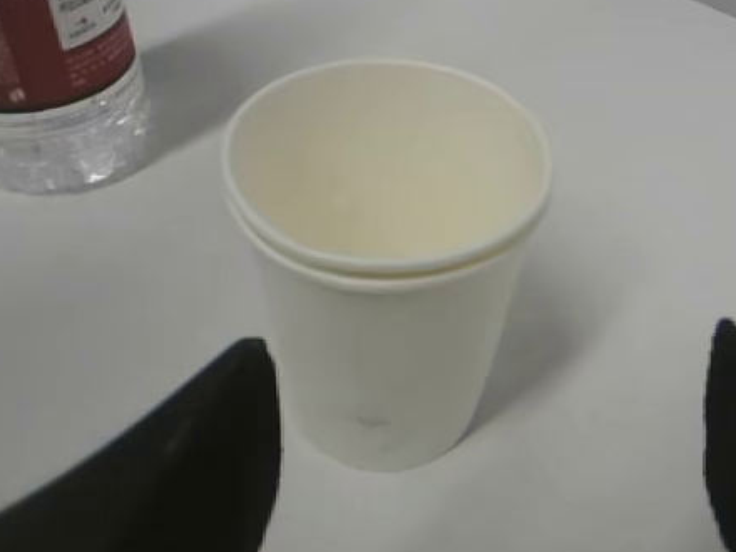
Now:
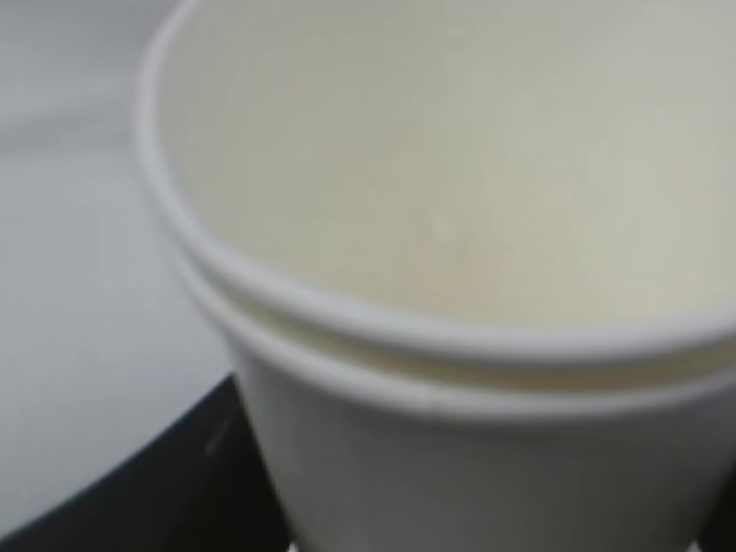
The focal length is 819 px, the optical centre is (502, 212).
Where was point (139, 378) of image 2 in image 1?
[49, 244]
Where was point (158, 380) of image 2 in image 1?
[64, 242]
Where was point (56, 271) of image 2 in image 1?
out of view
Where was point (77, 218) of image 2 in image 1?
out of view
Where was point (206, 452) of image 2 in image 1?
on the gripper
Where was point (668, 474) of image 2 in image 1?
on the gripper
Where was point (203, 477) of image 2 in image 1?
on the gripper
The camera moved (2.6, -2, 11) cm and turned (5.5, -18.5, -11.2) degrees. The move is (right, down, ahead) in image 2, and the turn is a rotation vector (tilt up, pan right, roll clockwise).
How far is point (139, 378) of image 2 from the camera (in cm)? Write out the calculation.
In image 1: (49, 244)
Lens distortion: small
Corrected for the turn = (49, 244) rotated by (-5.5, 18.5, 11.2) degrees = (344, 260)
Parallax in x = 344 - 139 = 205 px
Pixels from centre = 344 - 502 = -158 px
Depth = (focal length * move right - pixels from centre * move ahead) / parallax = (819 * 2.6 - (-158) * 11) / 205 = (2129.4 - (-1738)) / 205 = 3867.4 / 205 = 18.9 cm
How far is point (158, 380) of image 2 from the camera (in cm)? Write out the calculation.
In image 1: (64, 242)
Lens distortion: small
Corrected for the turn = (64, 242) rotated by (-5.5, 18.5, 11.2) degrees = (356, 261)
Parallax in x = 356 - 158 = 198 px
Pixels from centre = 356 - 502 = -146 px
Depth = (focal length * move right - pixels from centre * move ahead) / parallax = (819 * 2.6 - (-146) * 11) / 198 = (2129.4 - (-1606)) / 198 = 3735.4 / 198 = 18.9 cm
